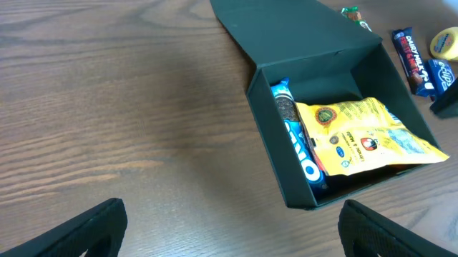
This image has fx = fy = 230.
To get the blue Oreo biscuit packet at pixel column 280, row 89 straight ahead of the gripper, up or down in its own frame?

Down

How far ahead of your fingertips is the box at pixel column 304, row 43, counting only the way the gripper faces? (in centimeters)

Approx. 28.2 centimeters

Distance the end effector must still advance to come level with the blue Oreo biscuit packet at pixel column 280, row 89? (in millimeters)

Approx. 249 millimeters

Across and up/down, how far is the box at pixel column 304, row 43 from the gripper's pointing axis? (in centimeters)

Right 10.6 centimeters, up 3.6 centimeters

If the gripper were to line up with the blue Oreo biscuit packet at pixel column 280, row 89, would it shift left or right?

Right

